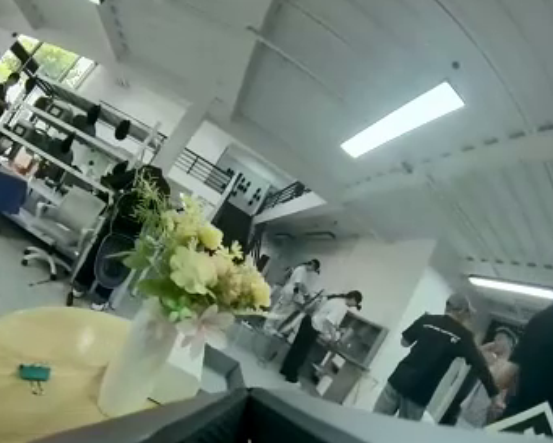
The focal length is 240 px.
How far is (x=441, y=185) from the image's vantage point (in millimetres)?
2493

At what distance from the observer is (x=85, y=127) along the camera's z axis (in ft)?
7.71

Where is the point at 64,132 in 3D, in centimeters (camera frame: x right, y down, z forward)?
(-248.9, -120.9, 230.8)

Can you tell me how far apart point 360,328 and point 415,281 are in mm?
1019

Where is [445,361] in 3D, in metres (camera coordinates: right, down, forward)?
(1.211, 0.904, 1.377)

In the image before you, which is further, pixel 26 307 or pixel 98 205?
pixel 98 205

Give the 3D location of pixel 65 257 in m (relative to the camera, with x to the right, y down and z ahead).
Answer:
(-2.187, 0.289, 1.987)

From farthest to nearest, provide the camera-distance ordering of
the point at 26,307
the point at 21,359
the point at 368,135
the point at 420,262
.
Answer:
1. the point at 420,262
2. the point at 368,135
3. the point at 26,307
4. the point at 21,359

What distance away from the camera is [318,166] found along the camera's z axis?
3.63m

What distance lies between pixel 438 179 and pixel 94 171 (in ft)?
12.98

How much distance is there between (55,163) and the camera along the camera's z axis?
2.19m

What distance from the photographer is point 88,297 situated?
1735 millimetres

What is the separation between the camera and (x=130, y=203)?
178.8cm

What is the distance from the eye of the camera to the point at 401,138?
2.34m

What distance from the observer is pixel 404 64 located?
5.463 ft

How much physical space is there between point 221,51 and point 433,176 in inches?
97.93

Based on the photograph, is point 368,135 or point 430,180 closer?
point 368,135

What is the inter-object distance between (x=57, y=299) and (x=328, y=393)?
3184mm

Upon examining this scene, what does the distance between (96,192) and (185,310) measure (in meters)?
2.92

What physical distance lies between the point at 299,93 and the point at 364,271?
290.8cm

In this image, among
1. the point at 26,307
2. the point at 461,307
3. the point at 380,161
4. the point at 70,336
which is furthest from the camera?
the point at 380,161

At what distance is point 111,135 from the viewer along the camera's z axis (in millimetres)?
2951

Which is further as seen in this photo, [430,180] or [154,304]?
[430,180]
